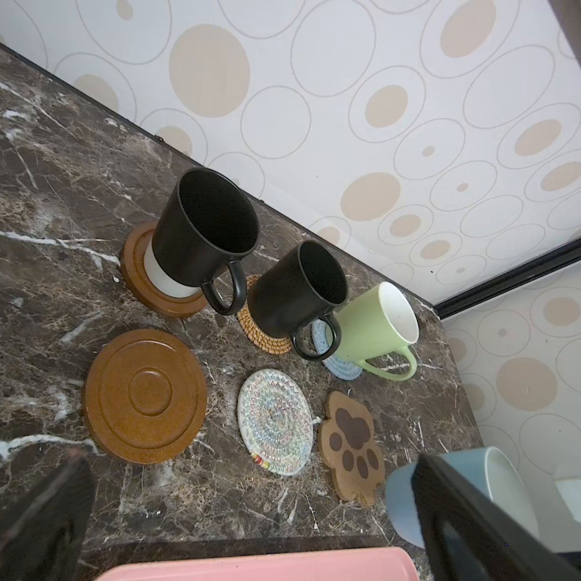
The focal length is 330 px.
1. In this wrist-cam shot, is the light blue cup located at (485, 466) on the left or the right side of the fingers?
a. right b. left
a. right
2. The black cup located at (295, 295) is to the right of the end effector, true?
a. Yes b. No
a. Yes
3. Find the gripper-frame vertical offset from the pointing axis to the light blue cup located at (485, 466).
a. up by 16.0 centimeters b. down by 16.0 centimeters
b. down by 16.0 centimeters
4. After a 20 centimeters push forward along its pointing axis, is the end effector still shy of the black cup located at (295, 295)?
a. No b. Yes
b. Yes
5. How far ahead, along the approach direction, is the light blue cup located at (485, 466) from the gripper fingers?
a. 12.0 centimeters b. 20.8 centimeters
a. 12.0 centimeters
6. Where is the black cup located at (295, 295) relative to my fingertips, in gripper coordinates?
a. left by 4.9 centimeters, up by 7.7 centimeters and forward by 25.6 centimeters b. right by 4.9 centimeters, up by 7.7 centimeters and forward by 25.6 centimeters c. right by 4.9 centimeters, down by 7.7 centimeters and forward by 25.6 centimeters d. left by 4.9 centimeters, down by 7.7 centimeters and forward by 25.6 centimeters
c. right by 4.9 centimeters, down by 7.7 centimeters and forward by 25.6 centimeters
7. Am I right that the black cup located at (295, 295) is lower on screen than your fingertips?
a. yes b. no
b. no
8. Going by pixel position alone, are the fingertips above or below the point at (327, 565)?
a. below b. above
b. above
